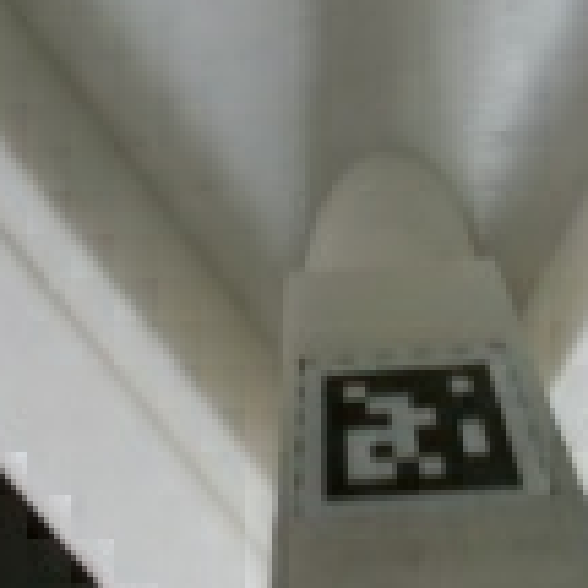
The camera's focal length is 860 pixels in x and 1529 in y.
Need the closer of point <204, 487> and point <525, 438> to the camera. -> Of point <204, 487> and point <525, 438>, the camera is closer to point <525, 438>.
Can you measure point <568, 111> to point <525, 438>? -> The actual distance between point <568, 111> and point <525, 438> is close to 7.3 cm.
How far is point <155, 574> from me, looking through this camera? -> The estimated depth of point <155, 574> from the camera is 14.4 cm.
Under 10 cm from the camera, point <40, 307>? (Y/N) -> N
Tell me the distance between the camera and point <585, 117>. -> Point <585, 117> sits 14.7 cm from the camera.
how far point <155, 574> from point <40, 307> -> The segment joining point <155, 574> and point <40, 307> has a length of 3.0 cm.
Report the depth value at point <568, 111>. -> The distance from the camera to point <568, 111> comes out to 14.8 cm.
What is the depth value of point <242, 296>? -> From the look of it, point <242, 296> is 16.4 cm from the camera.
